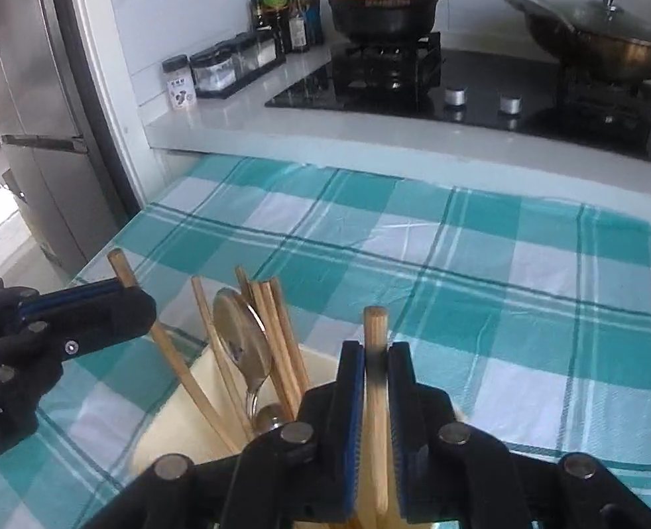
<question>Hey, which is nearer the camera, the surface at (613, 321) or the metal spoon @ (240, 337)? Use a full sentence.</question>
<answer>Of the surface at (613, 321) and the metal spoon @ (240, 337), the lower depth value goes to the metal spoon @ (240, 337).</answer>
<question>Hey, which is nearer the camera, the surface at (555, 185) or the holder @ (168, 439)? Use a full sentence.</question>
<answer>Of the surface at (555, 185) and the holder @ (168, 439), the lower depth value goes to the holder @ (168, 439).</answer>
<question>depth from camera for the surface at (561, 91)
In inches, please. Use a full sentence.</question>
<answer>From where the picture was taken, the surface at (561, 91) is about 22.4 in away.</answer>
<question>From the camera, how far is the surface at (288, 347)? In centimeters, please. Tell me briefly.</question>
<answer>The surface at (288, 347) sits 21.6 cm from the camera.</answer>
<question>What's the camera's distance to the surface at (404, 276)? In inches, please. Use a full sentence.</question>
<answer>Along the camera's viewing axis, the surface at (404, 276) is 16.5 in out.</answer>
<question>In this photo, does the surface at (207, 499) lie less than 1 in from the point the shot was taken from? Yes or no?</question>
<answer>No</answer>
